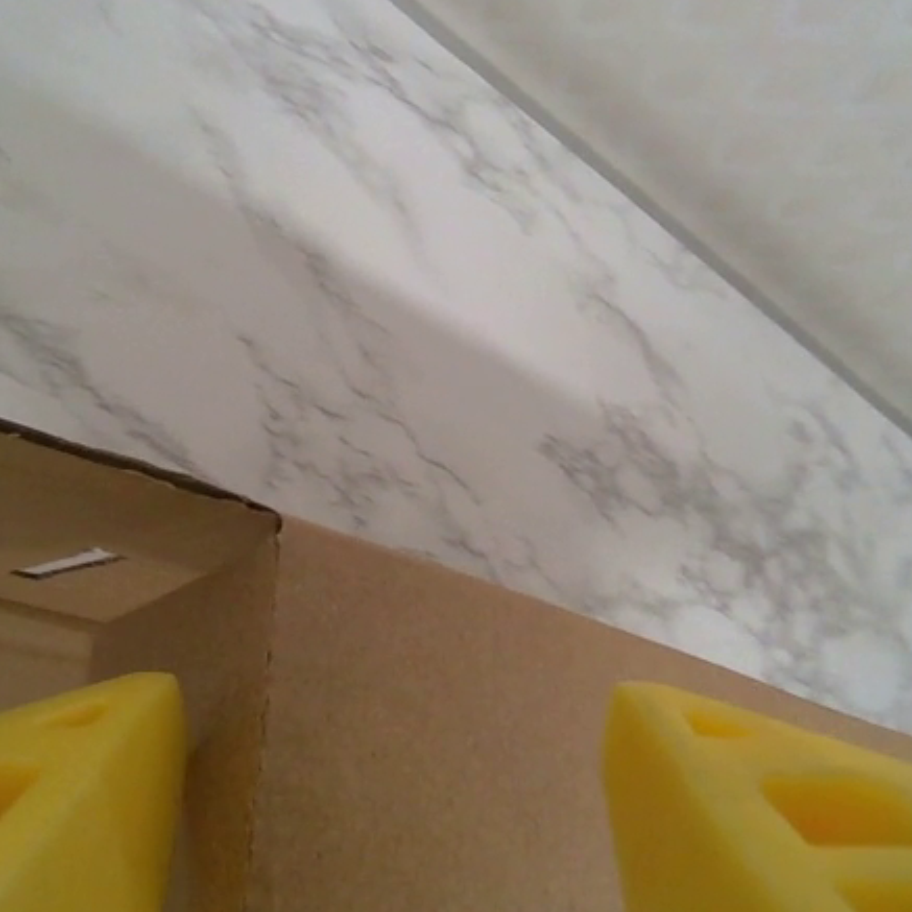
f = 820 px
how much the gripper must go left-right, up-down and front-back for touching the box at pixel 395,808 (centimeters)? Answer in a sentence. Relative to the gripper's fingertips, the box at pixel 395,808 is positioned 0.0 cm left, 1.3 cm down and 0.2 cm back.
